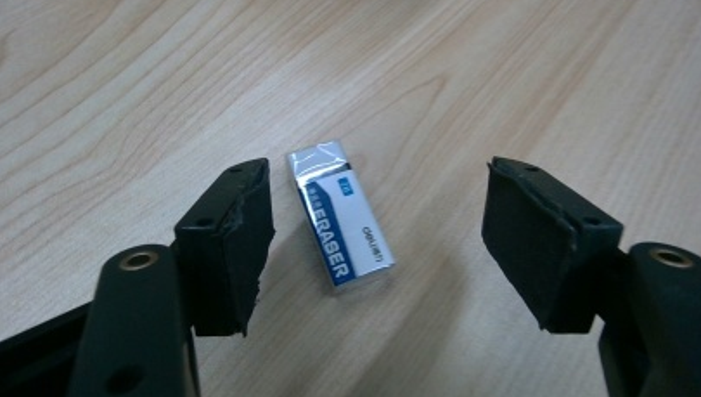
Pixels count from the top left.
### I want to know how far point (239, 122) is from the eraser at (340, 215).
2.1 in

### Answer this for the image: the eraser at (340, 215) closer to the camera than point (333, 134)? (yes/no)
Yes

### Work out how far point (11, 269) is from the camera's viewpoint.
4.2 in

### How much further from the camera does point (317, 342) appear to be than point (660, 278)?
1.7 in

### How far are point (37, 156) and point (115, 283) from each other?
3.4 in

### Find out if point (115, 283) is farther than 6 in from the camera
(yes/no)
No

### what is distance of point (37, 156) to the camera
4.7 in

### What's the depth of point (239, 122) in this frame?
5.1 in

